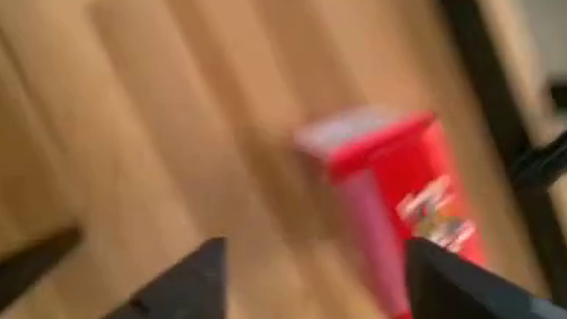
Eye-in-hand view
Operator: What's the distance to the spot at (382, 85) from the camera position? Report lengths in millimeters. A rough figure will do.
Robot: 278
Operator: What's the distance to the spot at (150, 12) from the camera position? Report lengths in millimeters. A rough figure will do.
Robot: 258
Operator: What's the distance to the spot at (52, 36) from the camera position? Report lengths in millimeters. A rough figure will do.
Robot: 254
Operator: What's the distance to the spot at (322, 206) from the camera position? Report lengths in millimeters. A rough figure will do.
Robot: 284
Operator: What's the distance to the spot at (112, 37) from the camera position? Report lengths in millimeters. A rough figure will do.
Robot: 258
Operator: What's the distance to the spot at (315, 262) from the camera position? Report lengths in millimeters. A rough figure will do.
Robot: 289
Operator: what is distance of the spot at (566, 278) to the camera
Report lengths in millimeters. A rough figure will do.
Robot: 299
